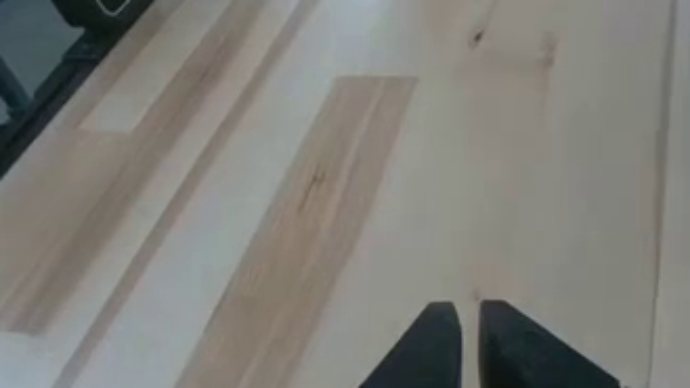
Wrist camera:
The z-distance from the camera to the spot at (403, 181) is 0.240m.
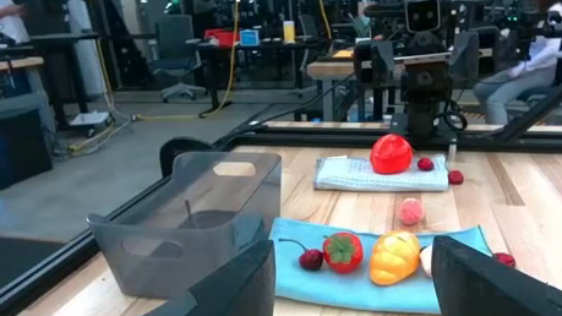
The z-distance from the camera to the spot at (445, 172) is 0.569m.
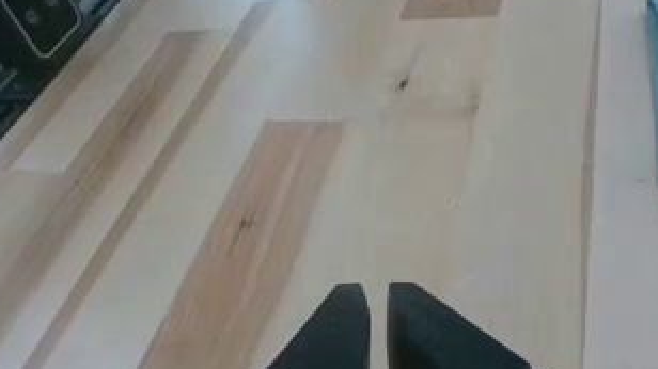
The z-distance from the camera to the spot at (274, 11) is 0.371m.
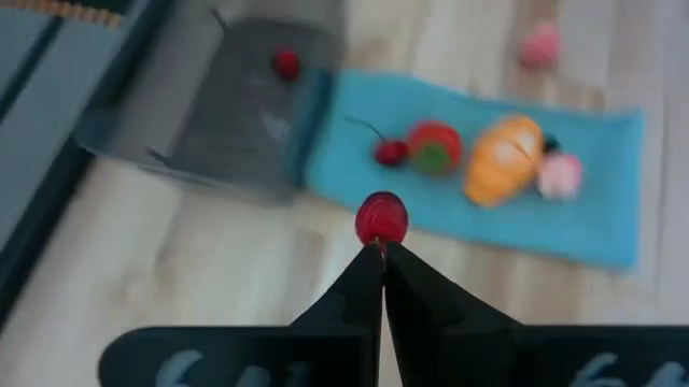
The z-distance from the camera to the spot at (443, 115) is 0.271m.
